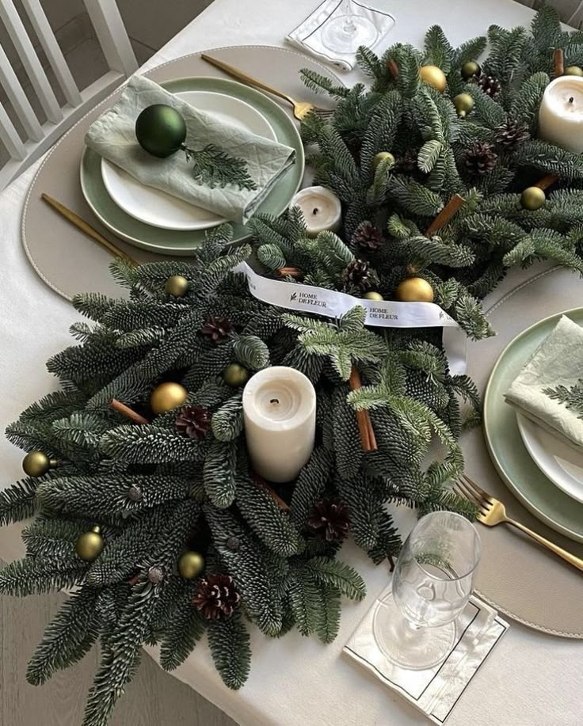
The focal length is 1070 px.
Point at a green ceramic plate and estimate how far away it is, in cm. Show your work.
Position in the image: (195, 237)
Opposite edges: (103, 223), (295, 123)
Size in pixels = √((295 - 103)² + (223 - 123)²) = 216 px
Actual size ≈ 25.7 cm
Distance = focal length · actual size / size in pixels = 1070 · 25.7 / 216 = 127.3 cm
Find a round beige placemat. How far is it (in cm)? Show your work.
Position in the image: (62, 174)
Opposite edges: (29, 260), (283, 48)
Size in pixels = √((283 - 29)² + (260 - 48)²) = 331 px
Actual size ≈ 39.7 cm
Distance = focal length · actual size / size in pixels = 1070 · 39.7 / 331 = 128.3 cm
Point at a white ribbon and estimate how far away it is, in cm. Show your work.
Position in the image: (371, 306)
Opposite edges: (234, 271), (466, 338)
Size in pixels = √((466 - 234)² + (338 - 271)²) = 241 px
Actual size ≈ 25.2 cm
Distance = focal length · actual size / size in pixels = 1070 · 25.2 / 241 = 111.9 cm
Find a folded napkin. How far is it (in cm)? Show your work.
Position in the image: (177, 165)
Opposite edges: (97, 119), (275, 184)
Size in pixels = √((275 - 97)² + (184 - 119)²) = 189 px
Actual size ≈ 22.5 cm
Distance = focal length · actual size / size in pixels = 1070 · 22.5 / 189 = 127.4 cm
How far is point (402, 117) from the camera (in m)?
1.258
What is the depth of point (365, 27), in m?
1.426
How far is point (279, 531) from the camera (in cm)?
103.4
